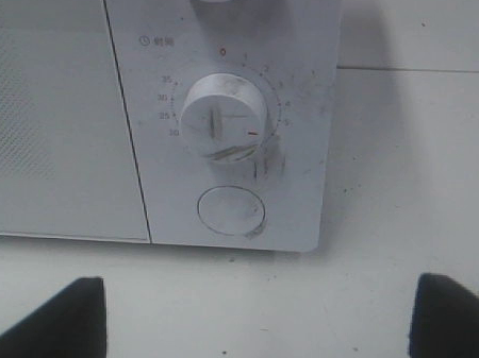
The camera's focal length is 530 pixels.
Please work out how wide the round button at x=232, y=211 is. Reply in plain English. -> roughly 3.5 centimeters
